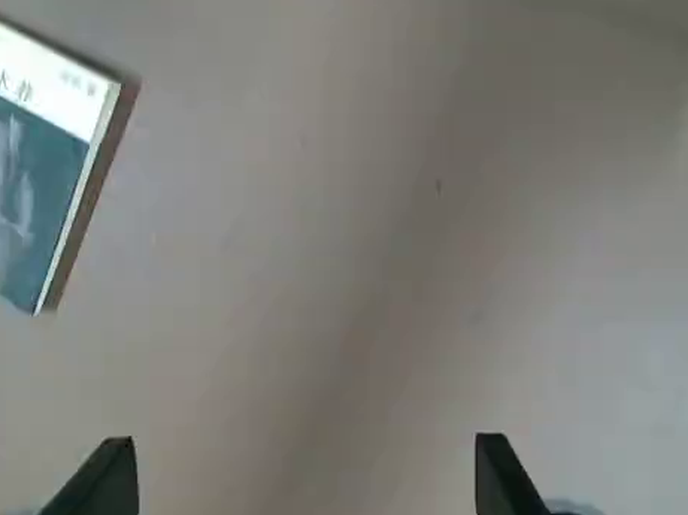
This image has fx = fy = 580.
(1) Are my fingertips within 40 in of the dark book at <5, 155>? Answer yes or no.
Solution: Yes.
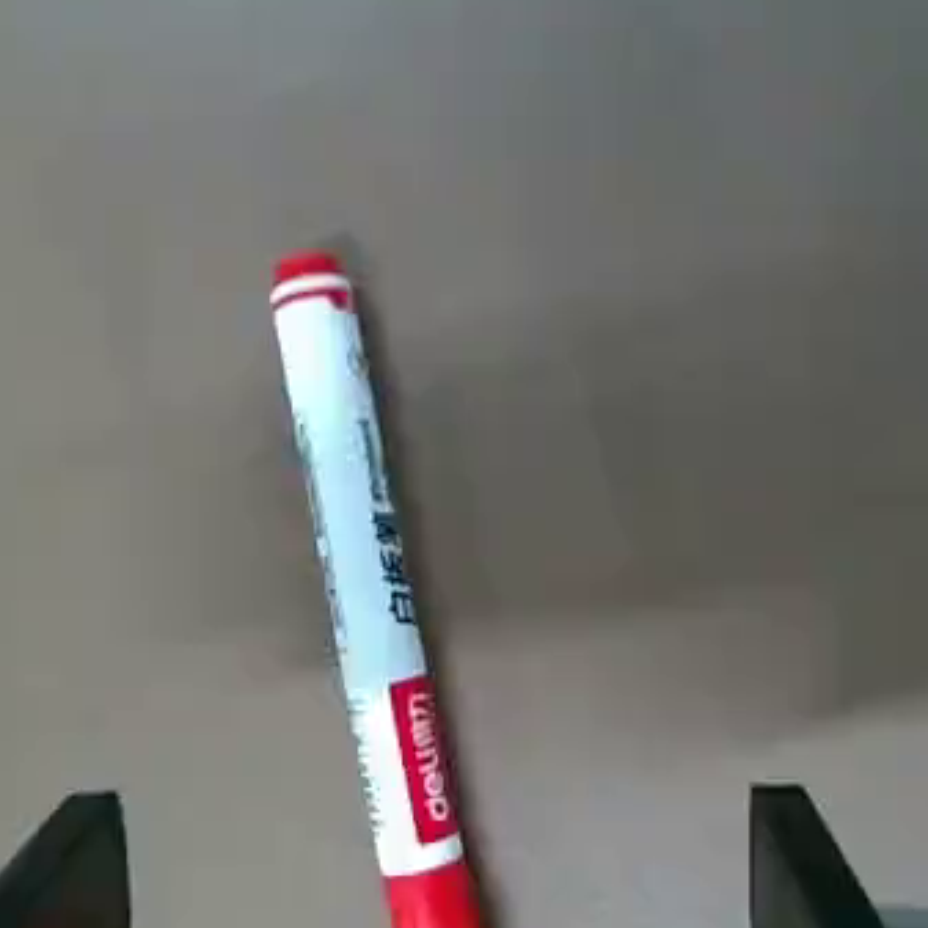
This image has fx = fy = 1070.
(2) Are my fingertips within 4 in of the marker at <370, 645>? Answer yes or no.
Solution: Yes.
